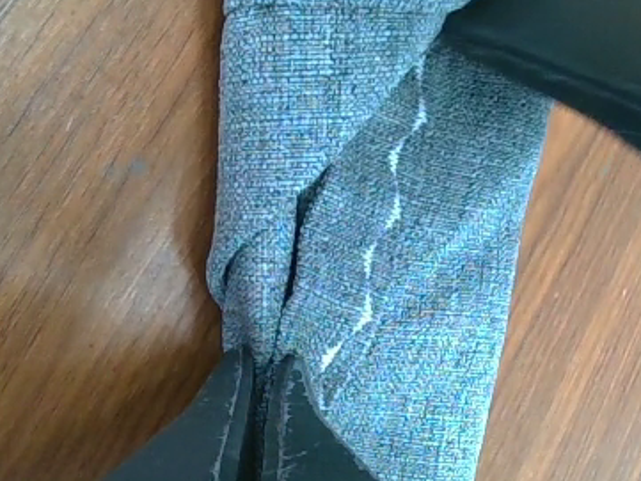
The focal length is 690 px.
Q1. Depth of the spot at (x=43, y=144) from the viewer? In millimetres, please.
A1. Approximately 119 millimetres.

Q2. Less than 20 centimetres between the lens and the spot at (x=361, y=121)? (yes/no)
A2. Yes.

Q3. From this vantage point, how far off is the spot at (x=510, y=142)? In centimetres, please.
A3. Approximately 16.1 centimetres.

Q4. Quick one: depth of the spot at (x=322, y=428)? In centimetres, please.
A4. Approximately 10.0 centimetres.

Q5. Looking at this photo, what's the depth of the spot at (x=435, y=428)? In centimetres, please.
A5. Approximately 16.2 centimetres.

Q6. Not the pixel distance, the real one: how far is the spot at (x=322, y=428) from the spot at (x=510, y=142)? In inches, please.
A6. Approximately 3.5 inches.

